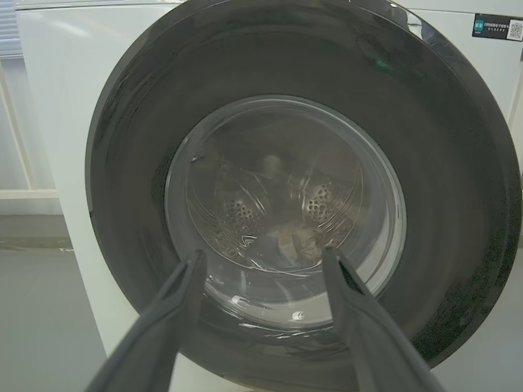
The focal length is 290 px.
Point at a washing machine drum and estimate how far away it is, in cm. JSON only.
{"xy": [224, 138], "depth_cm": 35.8}
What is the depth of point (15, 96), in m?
0.885
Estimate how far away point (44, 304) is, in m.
0.825
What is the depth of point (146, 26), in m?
0.303
